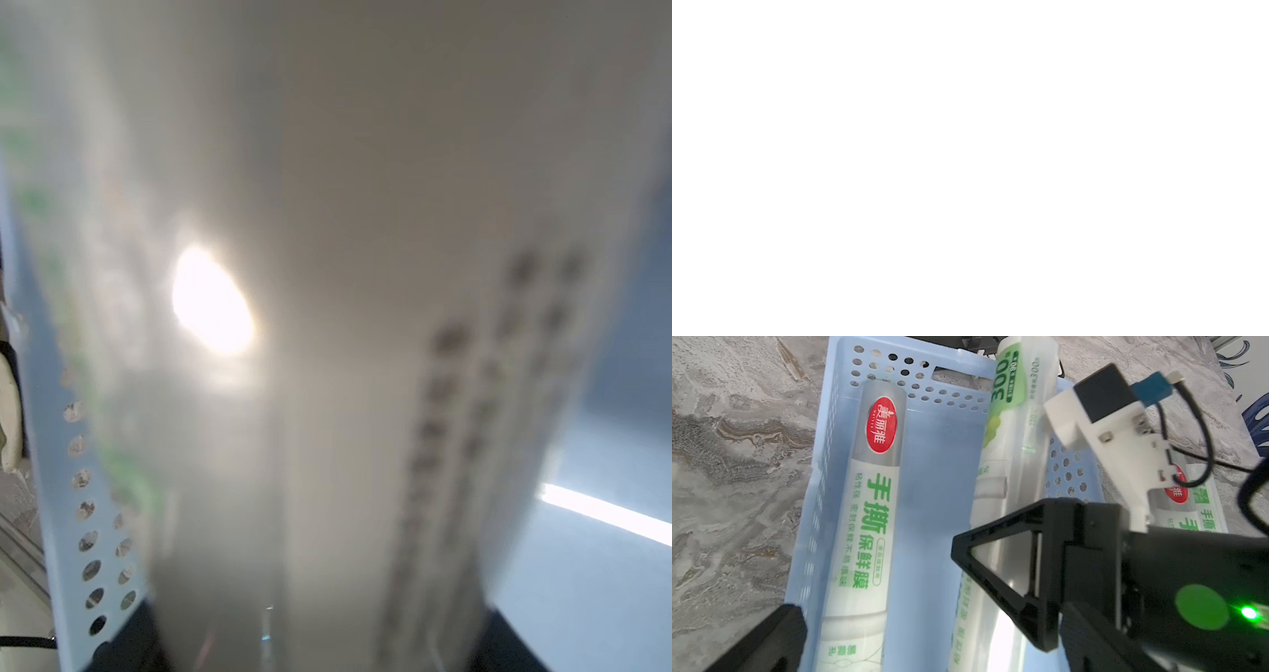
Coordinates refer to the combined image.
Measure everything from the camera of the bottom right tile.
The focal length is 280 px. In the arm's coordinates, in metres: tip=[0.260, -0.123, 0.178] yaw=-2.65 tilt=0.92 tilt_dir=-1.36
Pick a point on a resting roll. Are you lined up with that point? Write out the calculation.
Resting roll: pixel (873, 509)
Where the gripper would land if it went straight down: (876, 608)
Offset right in the image ~ -0.008 m
Offset up in the image ~ 0.066 m
Image right, in the arm's axes = (cos(yaw), sin(yaw)) = (cos(-2.65), sin(-2.65)) = (-0.882, -0.472)
Image up, in the arm's axes = (-sin(yaw), cos(yaw)) = (0.472, -0.882)
Move = offset right * image right + offset up * image up = -0.008 * (-0.882, -0.472) + 0.066 * (0.472, -0.882) = (0.038, -0.054) m
Target = tip + move = (0.260, -0.123) + (0.038, -0.054) = (0.298, -0.177) m
Length of the move = sqrt(0.038**2 + (-0.054)**2) = 0.066 m
Lined up (within 0.02 m)? 0.066 >= 0.02, so no
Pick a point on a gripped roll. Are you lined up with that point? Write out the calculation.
Gripped roll: pixel (1012, 420)
Where the gripper would land if it went straight down: (876, 608)
Offset right in the image ~ 0.078 m
Offset up in the image ~ 0.117 m
Image right, in the arm's axes = (cos(yaw), sin(yaw)) = (cos(-2.65), sin(-2.65)) = (-0.882, -0.472)
Image up, in the arm's axes = (-sin(yaw), cos(yaw)) = (0.472, -0.882)
Move = offset right * image right + offset up * image up = 0.078 * (-0.882, -0.472) + 0.117 * (0.472, -0.882) = (-0.014, -0.140) m
Target = tip + move = (0.260, -0.123) + (-0.014, -0.140) = (0.246, -0.263) m
Length of the move = sqrt((-0.014)**2 + (-0.140)**2) = 0.141 m
Lined up (within 0.02 m)? 0.141 >= 0.02, so no
